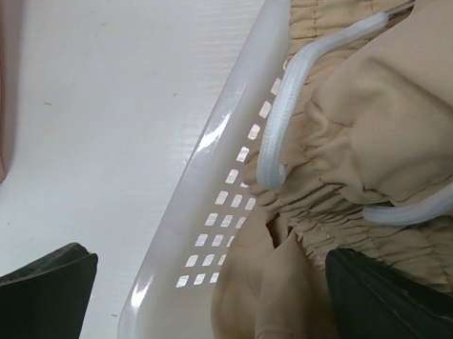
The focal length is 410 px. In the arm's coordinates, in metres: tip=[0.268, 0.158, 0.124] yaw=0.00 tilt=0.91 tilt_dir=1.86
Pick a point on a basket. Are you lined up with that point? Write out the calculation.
Basket: at (216, 214)
Going straight down, the gripper lands at: (241, 241)
Offset right in the picture ≈ -0.008 m
Offset up in the picture ≈ 0.013 m
Picture right, in the arm's axes = (cos(yaw), sin(yaw)) = (cos(0.00), sin(0.00)) = (1.000, 0.000)
Picture up, in the arm's axes = (-sin(yaw), cos(yaw)) = (0.000, 1.000)
Move = offset right × picture right + offset up × picture up = -0.008 × (1.000, 0.000) + 0.013 × (0.000, 1.000) = (-0.008, 0.013) m
Target = tip + move = (0.268, 0.158) + (-0.008, 0.013) = (0.260, 0.171) m
Distance to move = √((-0.008)² + 0.013²) = 0.015 m
Lined up (within 0.02 m)? 0.015 < 0.02, so yes
